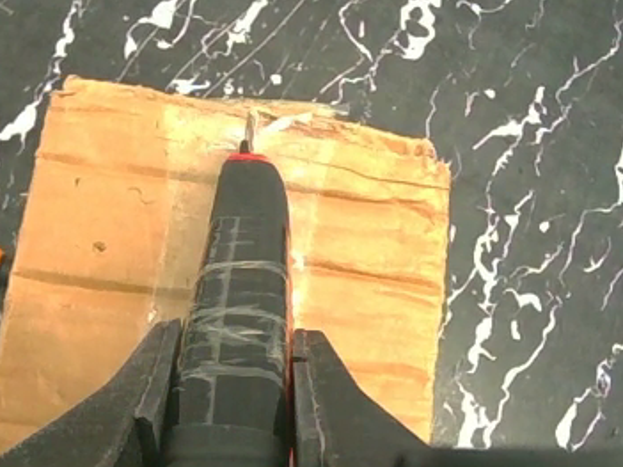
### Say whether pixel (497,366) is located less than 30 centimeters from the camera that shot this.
no

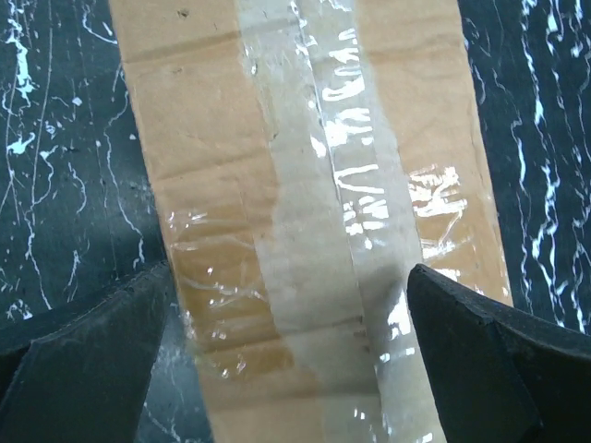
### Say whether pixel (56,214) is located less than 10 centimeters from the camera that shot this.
no

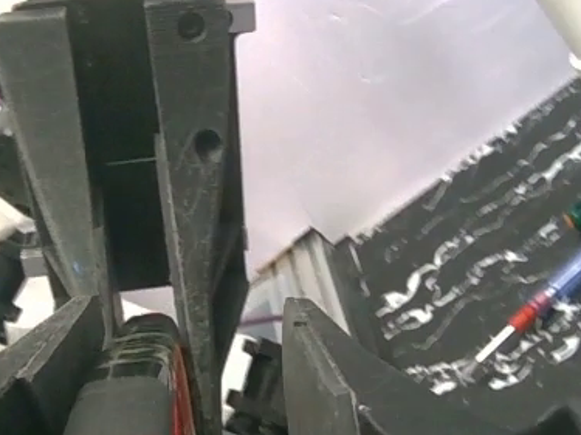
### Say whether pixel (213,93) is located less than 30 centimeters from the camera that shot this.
yes

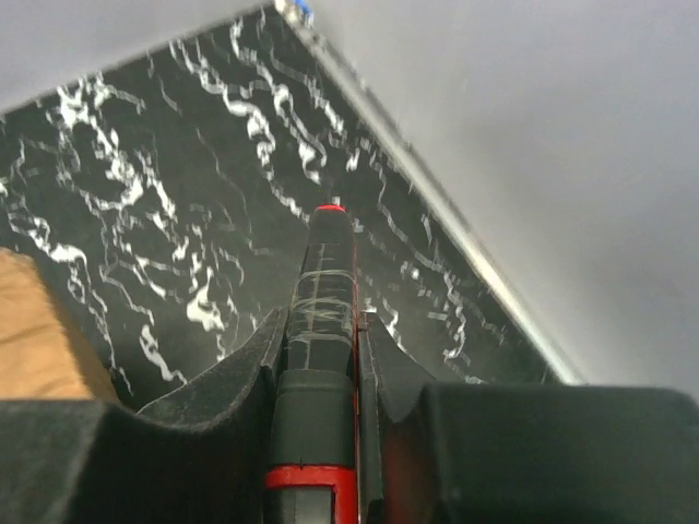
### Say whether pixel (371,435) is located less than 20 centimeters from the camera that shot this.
yes

